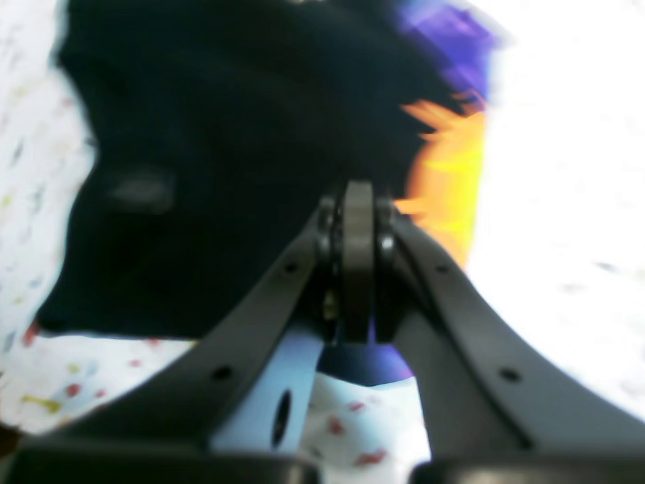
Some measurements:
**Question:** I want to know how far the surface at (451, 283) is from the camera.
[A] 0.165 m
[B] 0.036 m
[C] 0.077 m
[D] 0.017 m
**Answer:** [C]

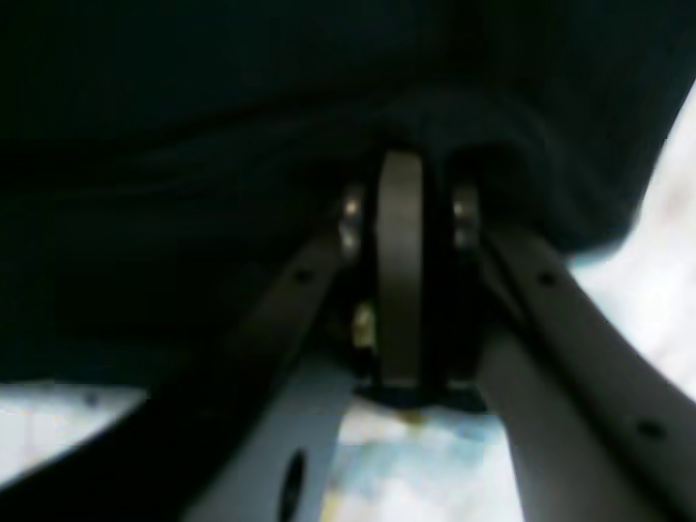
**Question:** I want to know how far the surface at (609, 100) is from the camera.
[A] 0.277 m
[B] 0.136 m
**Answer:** [B]

